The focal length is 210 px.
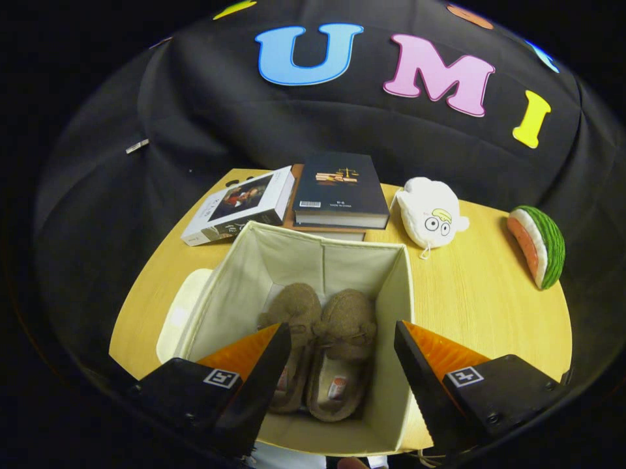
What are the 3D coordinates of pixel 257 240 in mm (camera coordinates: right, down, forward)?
(-73, 9, 277)

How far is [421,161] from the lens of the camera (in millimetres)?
665

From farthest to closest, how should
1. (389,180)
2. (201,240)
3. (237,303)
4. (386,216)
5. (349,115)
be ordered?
(389,180) > (349,115) > (201,240) > (386,216) > (237,303)

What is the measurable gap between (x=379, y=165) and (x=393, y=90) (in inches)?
12.87

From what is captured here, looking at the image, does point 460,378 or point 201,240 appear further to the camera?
point 201,240

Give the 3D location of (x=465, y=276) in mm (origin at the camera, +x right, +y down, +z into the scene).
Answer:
(332, 105, 374)

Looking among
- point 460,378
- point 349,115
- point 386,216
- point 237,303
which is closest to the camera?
point 460,378

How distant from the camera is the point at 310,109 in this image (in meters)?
0.603

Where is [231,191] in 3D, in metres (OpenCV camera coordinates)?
(-0.210, -0.125, 0.507)

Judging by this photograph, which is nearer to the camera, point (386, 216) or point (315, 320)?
point (315, 320)

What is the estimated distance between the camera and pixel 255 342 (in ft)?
0.374

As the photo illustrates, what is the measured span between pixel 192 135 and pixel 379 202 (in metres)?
0.791

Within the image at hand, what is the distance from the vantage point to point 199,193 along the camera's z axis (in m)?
0.866

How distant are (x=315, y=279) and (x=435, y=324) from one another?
0.238 m

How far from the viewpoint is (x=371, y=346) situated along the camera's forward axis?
24.0 centimetres

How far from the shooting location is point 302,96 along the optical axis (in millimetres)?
568

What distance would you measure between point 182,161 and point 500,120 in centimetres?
127.8

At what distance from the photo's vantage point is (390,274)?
25.0 cm

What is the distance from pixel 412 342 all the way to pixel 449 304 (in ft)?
1.035

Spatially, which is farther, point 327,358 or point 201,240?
point 201,240

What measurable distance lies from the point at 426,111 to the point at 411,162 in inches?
9.13

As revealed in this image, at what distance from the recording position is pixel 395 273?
23.1 cm

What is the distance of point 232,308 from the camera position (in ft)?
0.750
